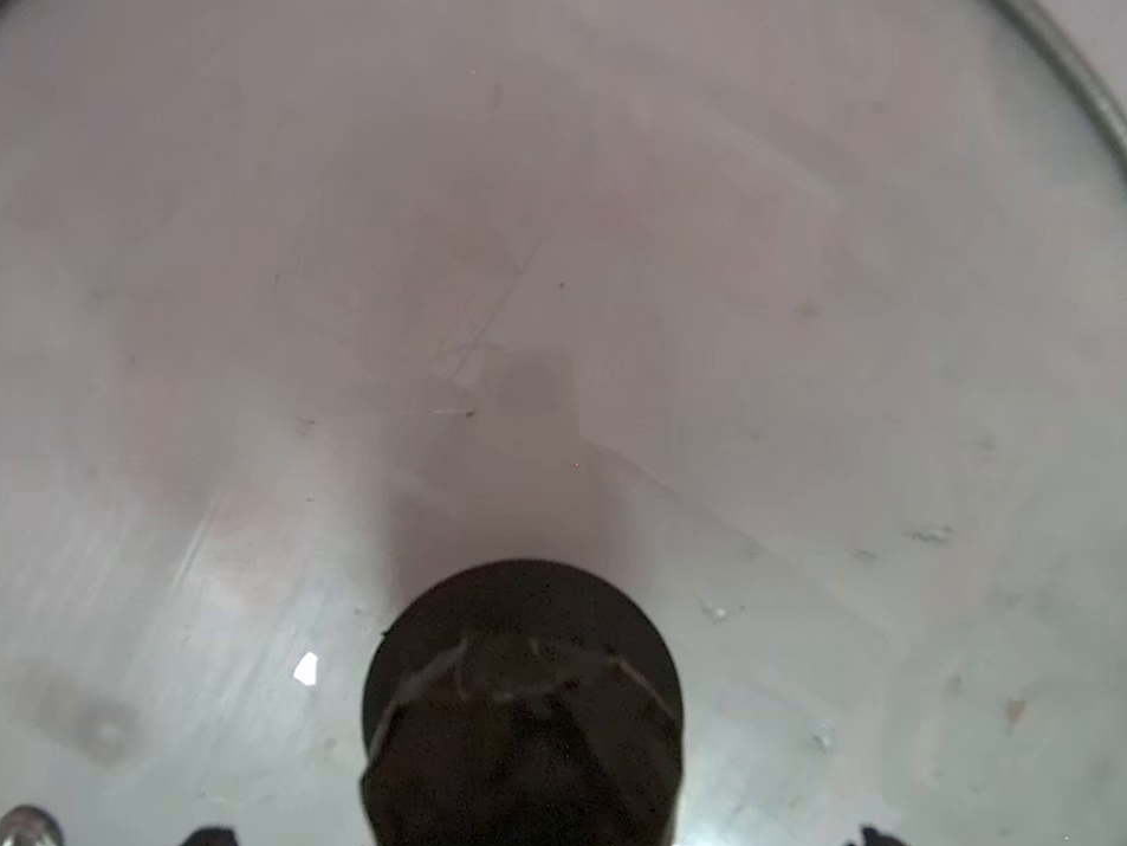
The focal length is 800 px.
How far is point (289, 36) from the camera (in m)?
0.123
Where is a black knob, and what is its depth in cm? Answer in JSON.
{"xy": [520, 767], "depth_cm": 8.6}
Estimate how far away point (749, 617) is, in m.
0.138
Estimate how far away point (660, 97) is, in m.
0.125
